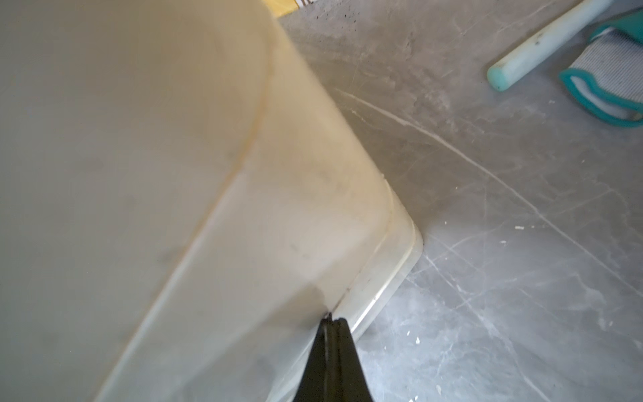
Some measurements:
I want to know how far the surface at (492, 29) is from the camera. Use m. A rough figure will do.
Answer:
about 0.24 m
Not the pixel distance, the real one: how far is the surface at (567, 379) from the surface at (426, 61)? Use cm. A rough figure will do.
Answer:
about 30 cm
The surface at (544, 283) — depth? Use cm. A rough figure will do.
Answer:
about 18 cm
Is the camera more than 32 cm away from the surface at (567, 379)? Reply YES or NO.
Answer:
NO
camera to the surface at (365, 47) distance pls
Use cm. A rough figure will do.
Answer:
about 32 cm
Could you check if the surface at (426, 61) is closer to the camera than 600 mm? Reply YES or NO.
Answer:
YES
